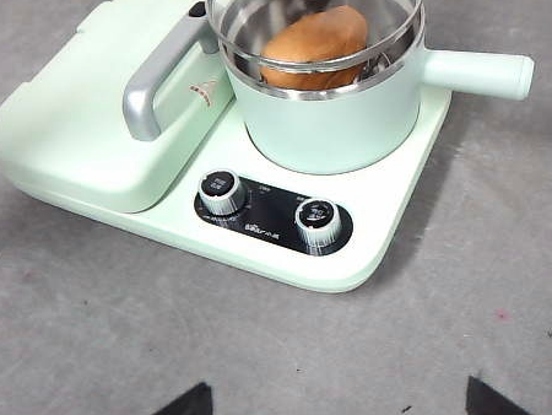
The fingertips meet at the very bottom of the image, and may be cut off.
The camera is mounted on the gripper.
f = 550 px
The separation between the fingertips and the brown potato @ column 317, row 38 measures 35.3 centimeters.
Taken left-right from the claw, the appliance @ column 303, row 251 is located 2.5 centimeters to the left.
